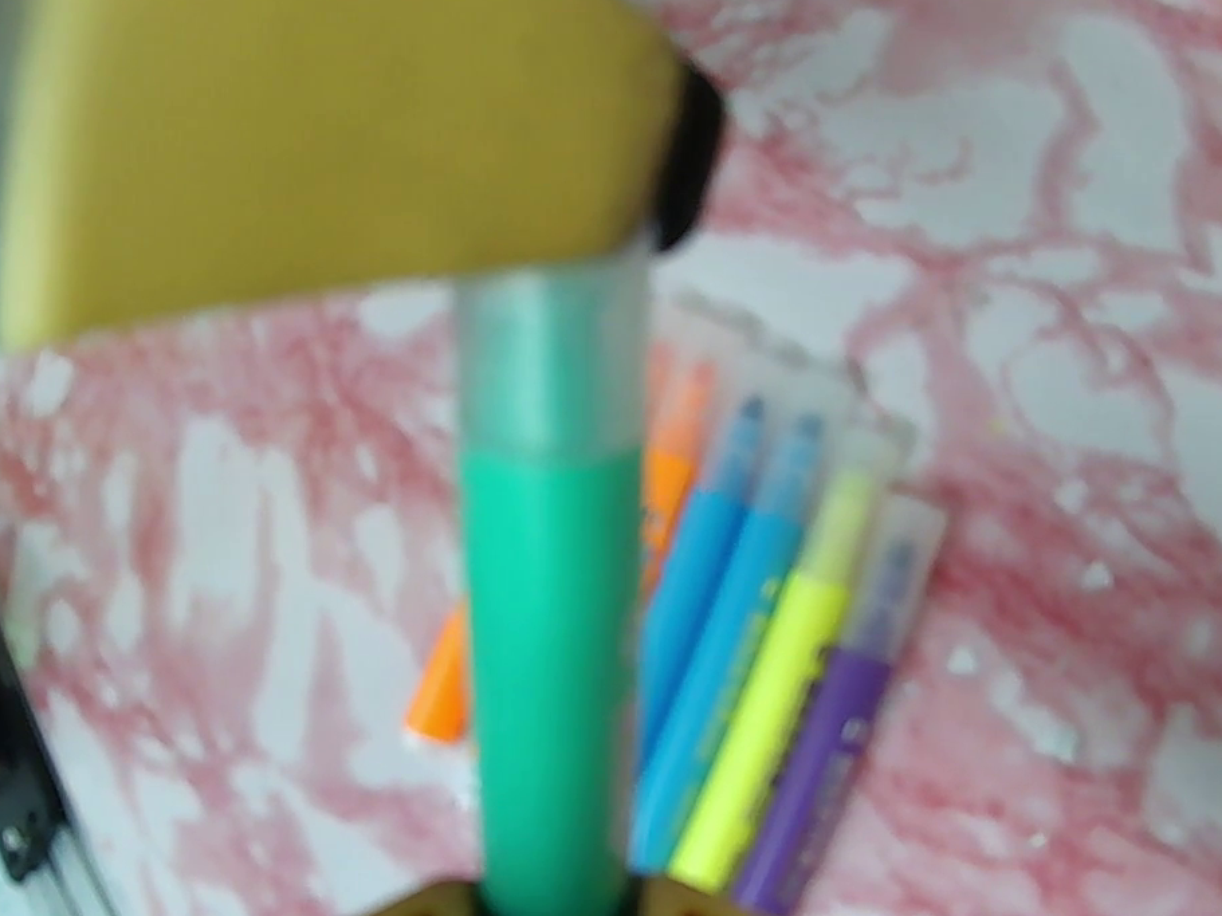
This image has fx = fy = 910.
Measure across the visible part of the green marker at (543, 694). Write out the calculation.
Real size ≈ 1.2 cm
Edges: (474, 693), (632, 696)
Apparent size = √((632 - 474)² + (696 - 693)²) = 158 px
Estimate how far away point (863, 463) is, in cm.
19.8
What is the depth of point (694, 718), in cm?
19.8
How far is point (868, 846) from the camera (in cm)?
18.4
